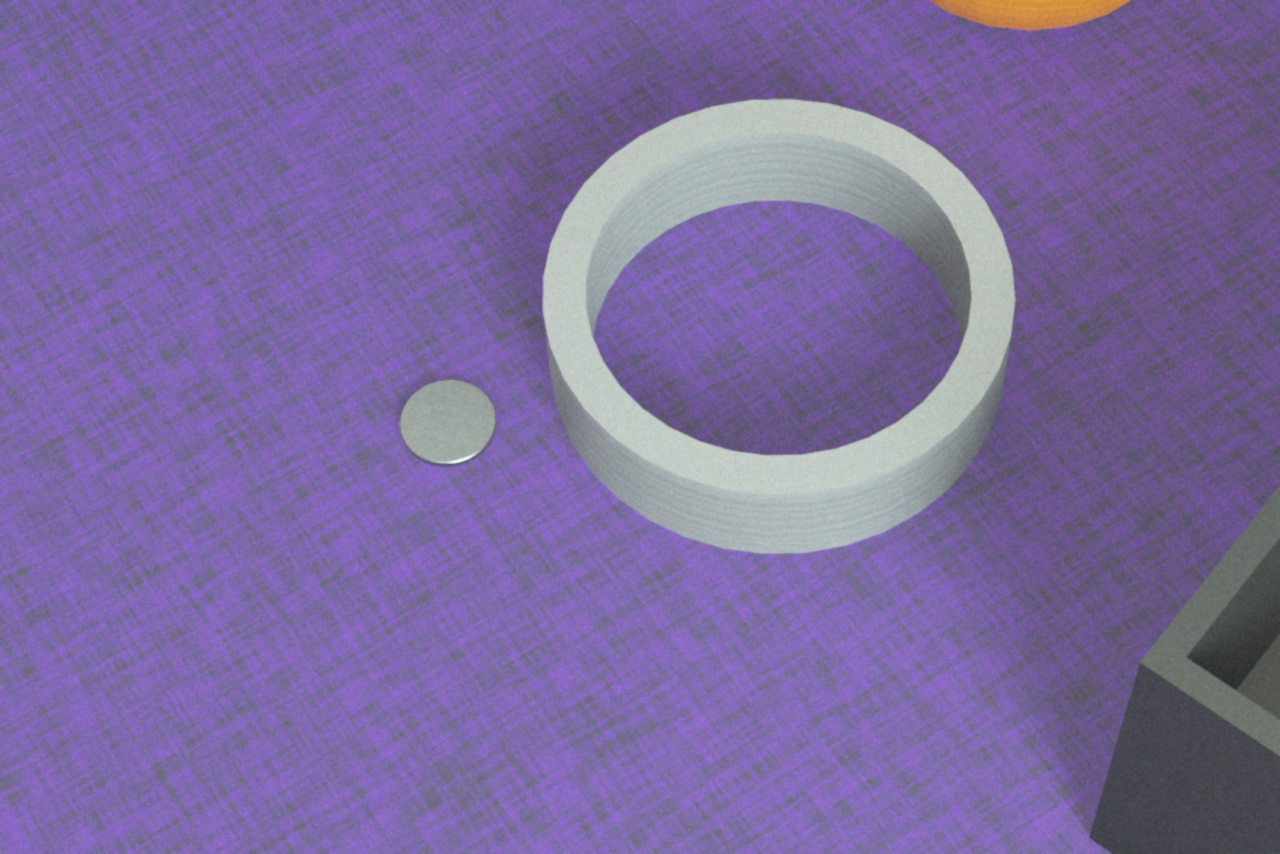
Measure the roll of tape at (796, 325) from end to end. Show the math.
Actual span ≈ 9.1 cm
Edge pixels: (546, 333), (1012, 319)
Apparent span = √((1012 - 546)² + (333 - 319)²) = 466 px
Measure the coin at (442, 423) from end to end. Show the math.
Actual span ≈ 1.9 cm
Edge pixels: (400, 423), (496, 423)
Apparent span = 496 - 400 = 96 px
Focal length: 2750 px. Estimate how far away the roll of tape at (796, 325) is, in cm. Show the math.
Depth = focal length × actual span / apparent span = 2750 × 9.1 / 466 = 53.7 cm
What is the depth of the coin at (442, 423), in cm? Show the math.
Depth = focal length × actual span / apparent span = 2750 × 1.9 / 96 = 54.4 cm
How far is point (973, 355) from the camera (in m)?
0.53
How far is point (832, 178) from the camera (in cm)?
57.1
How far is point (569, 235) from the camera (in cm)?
54.9
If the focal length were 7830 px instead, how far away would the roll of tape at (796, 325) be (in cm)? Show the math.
Depth = focal length × actual span / apparent span = 7830 × 9.1 / 466 = 152.9 cm
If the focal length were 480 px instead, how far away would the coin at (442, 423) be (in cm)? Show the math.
Depth = focal length × actual span / apparent span = 480 × 1.9 / 96 = 9.5 cm
